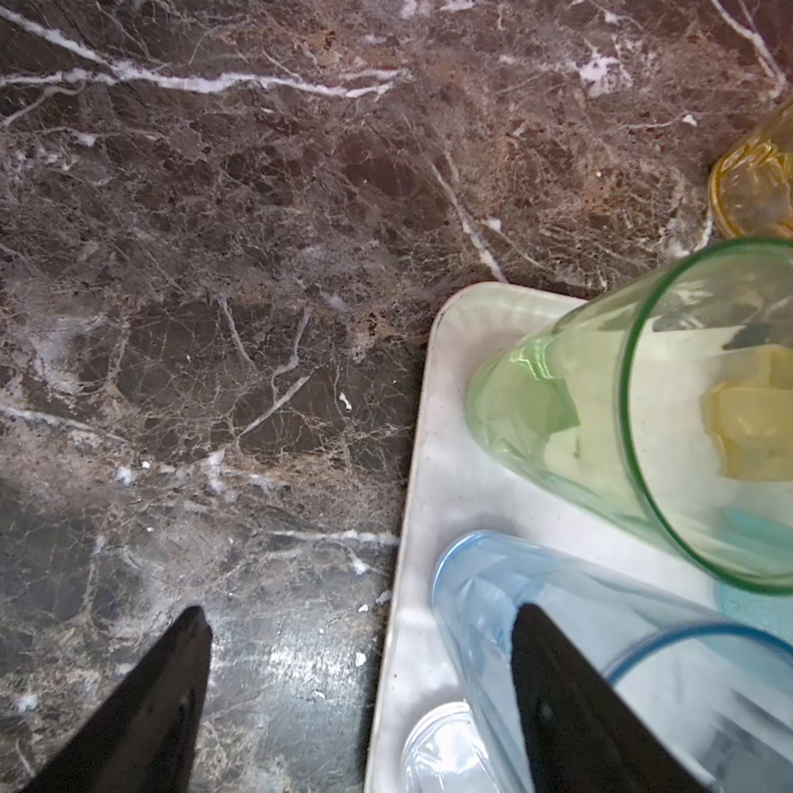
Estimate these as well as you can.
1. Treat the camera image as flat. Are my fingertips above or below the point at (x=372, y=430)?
below
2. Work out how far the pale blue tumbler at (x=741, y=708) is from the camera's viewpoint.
13.8 centimeters
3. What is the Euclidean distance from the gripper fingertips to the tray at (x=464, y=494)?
16.4 centimeters
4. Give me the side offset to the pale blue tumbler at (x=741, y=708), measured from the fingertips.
11.4 centimeters right
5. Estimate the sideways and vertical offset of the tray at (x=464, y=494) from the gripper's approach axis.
5.9 centimeters right, 8.1 centimeters down
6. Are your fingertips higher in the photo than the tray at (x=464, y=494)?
no
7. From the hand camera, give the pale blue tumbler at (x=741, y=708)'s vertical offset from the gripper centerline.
5.9 centimeters down
